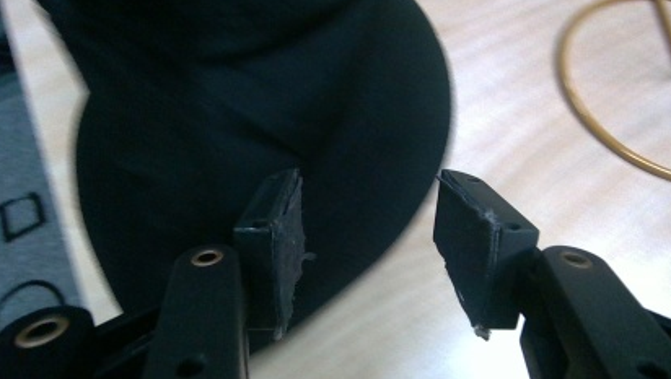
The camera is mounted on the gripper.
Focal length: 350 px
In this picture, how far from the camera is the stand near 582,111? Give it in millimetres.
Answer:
About 225 millimeters.
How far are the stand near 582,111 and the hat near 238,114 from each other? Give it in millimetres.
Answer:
About 220 millimeters.
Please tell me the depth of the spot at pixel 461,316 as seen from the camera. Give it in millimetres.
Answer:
About 183 millimeters.
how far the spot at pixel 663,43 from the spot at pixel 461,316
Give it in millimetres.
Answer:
About 243 millimeters.
